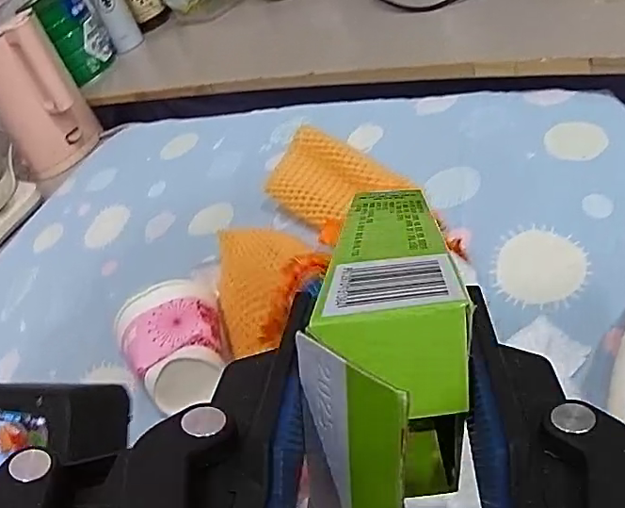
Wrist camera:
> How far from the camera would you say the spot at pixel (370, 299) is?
It's about 4.0 in away.
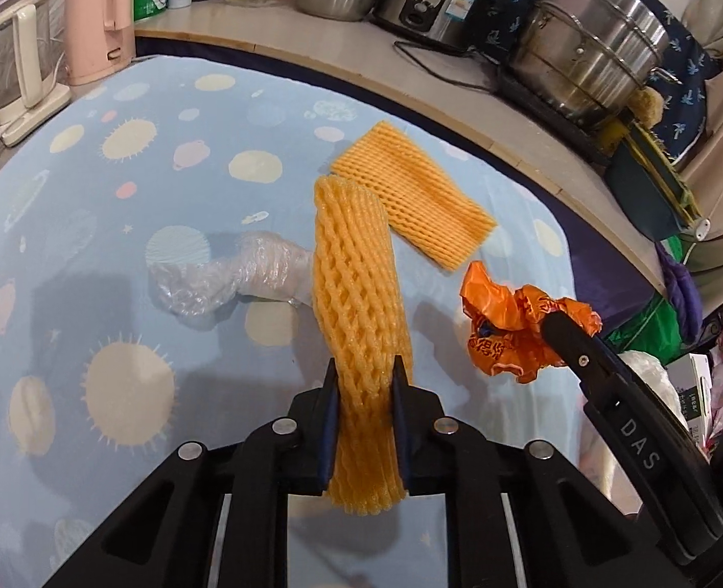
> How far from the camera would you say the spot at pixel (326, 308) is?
It's about 4.7 in away.
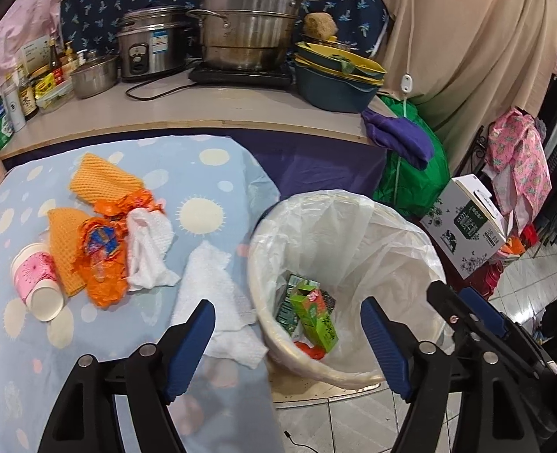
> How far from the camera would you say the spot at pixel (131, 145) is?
It's about 15.3 in away.
